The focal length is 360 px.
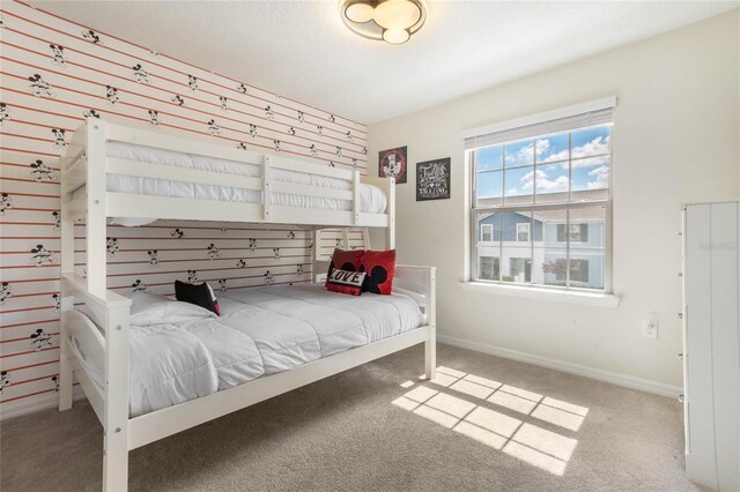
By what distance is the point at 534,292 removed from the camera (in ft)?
9.18

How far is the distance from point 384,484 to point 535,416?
1.04 m

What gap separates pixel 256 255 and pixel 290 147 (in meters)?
1.06

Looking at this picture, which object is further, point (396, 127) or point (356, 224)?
point (396, 127)

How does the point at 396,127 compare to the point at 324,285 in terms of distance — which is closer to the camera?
the point at 324,285

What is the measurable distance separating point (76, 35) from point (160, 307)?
183cm

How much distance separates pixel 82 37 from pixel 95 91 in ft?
1.04

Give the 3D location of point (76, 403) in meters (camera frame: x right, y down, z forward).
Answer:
(-1.77, 0.95, 2.16)

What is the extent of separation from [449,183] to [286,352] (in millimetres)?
2302

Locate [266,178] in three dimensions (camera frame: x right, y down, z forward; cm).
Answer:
(-56, -37, 195)

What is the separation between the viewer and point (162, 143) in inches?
64.0

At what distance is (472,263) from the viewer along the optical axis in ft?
10.8

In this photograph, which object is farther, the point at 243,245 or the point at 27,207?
the point at 243,245

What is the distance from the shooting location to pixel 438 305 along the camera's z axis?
3.44 m

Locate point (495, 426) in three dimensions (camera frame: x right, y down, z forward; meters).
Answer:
(0.67, 0.96, 1.90)

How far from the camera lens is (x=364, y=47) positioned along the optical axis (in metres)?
2.39

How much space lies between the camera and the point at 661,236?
226 cm

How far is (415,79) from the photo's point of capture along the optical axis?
112 inches

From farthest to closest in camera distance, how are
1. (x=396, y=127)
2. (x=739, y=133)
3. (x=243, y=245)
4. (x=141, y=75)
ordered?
(x=396, y=127)
(x=243, y=245)
(x=141, y=75)
(x=739, y=133)

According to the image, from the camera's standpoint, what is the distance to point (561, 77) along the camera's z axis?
2.68 metres

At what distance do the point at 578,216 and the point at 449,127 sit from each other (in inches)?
54.1

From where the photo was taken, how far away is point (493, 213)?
3.15 metres

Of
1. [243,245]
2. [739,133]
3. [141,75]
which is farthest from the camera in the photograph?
[243,245]
